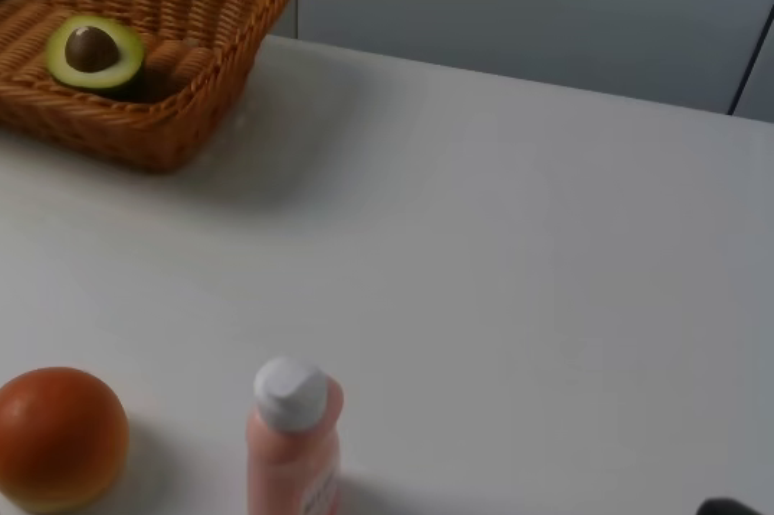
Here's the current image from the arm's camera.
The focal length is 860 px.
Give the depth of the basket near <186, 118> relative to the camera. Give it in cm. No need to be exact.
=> The distance between the lens and the basket near <186, 118> is 52 cm.
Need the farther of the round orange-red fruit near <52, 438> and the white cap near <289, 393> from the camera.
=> Of the pair the round orange-red fruit near <52, 438> and the white cap near <289, 393>, the one farther out is the round orange-red fruit.
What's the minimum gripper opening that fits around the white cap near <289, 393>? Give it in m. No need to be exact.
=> Side to side, the width of the white cap near <289, 393> is about 0.03 m.
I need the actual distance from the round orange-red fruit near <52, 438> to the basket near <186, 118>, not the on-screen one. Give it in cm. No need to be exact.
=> The round orange-red fruit near <52, 438> and the basket near <186, 118> are 23 cm apart.
